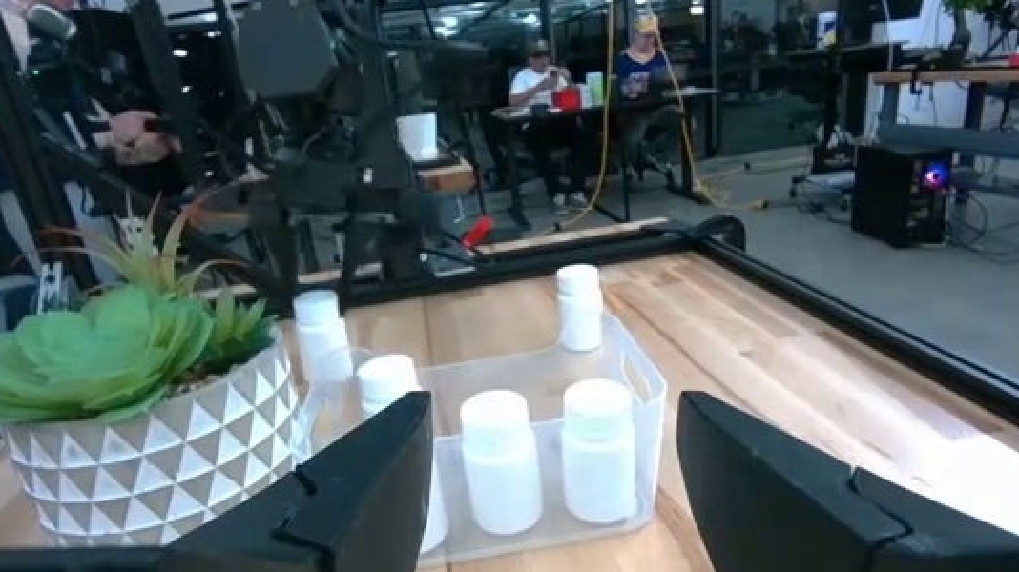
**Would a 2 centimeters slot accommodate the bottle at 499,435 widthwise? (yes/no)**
no

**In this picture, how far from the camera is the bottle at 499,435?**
308 millimeters

